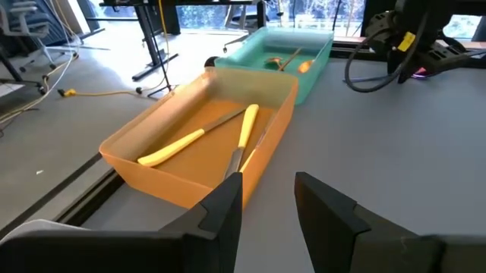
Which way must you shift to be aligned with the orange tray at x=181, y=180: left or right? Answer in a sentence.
To center on the orange tray, the arm must translate left.
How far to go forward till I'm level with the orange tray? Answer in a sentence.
Along where the gripper points, the separation between its tips and the orange tray is 11.7 centimetres.
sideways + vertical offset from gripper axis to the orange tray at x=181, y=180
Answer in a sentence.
The alignment correction needed for the orange tray at x=181, y=180 in the tool frame is 7.4 centimetres left and 6.6 centimetres down.
